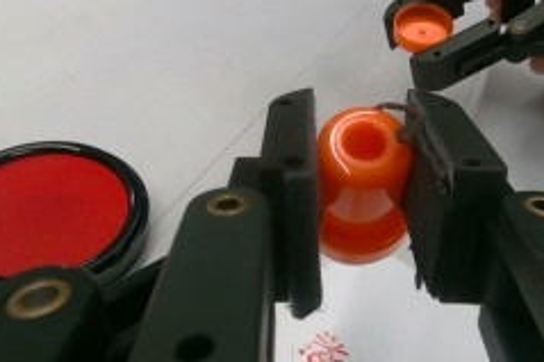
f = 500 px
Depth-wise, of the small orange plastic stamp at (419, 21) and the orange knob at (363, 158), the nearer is the orange knob.
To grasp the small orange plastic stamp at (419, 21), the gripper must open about 0.026 metres.
